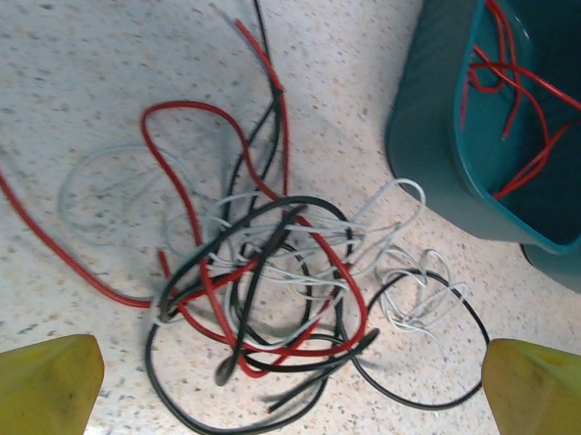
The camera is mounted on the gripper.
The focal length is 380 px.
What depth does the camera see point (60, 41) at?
16.9 cm
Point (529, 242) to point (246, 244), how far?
18.7 cm
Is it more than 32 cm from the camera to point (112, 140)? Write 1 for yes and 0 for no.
0
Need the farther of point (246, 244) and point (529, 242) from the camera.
Point (529, 242)
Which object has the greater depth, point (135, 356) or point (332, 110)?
Point (332, 110)
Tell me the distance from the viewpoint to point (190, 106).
19.6 cm
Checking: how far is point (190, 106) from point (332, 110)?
9.3 cm
